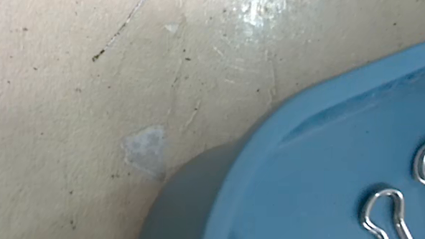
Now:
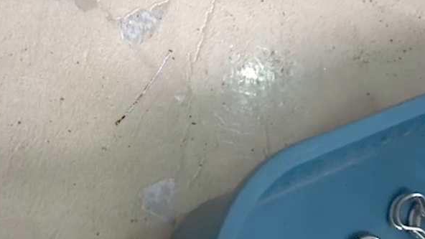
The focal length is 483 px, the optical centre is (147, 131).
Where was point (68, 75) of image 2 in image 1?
out of view
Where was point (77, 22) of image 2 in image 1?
out of view
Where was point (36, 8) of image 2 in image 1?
out of view
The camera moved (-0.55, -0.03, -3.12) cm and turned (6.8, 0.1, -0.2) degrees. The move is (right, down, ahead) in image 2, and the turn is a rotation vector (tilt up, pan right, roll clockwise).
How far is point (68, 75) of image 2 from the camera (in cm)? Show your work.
In image 1: out of view, so can't triangulate
Estimated depth ~ 18.0 cm
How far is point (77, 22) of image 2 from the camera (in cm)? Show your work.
In image 1: out of view, so can't triangulate
Estimated depth ~ 18.5 cm
